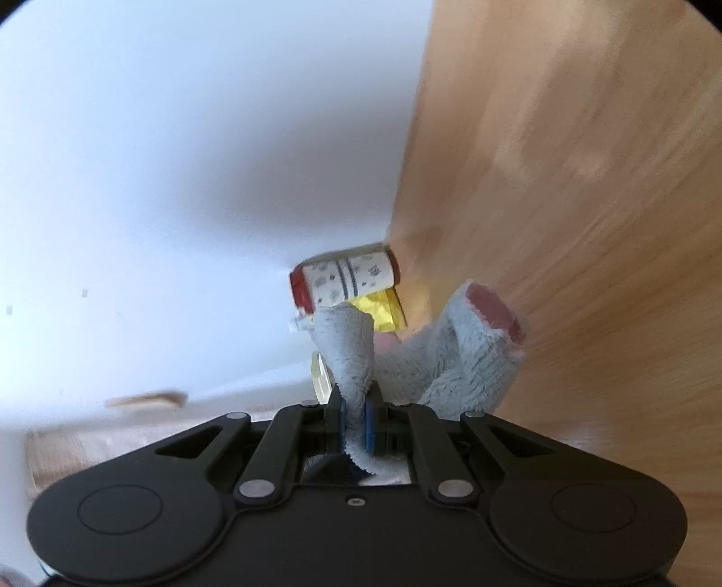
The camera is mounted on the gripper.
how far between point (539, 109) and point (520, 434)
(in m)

0.212m

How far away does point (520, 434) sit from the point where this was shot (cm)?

7.7cm

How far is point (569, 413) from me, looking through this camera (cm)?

23.8cm

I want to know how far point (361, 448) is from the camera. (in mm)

111mm

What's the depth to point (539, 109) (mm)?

172mm

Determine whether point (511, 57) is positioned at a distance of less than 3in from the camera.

Nope

